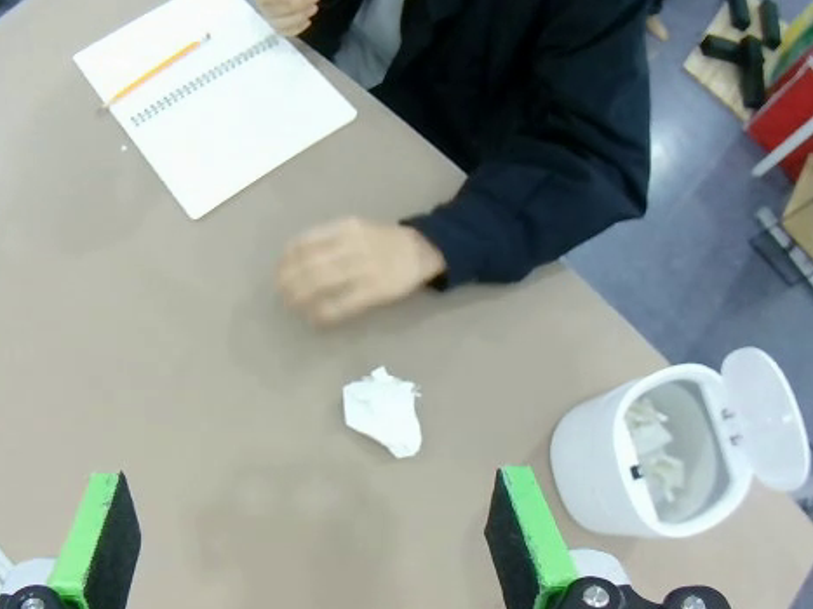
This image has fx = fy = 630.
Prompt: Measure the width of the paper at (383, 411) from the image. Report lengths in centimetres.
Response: 6.8

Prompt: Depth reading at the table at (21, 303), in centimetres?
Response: 56.6

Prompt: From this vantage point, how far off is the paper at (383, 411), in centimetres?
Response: 56.9

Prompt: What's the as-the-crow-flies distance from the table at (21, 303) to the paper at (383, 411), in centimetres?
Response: 37.3

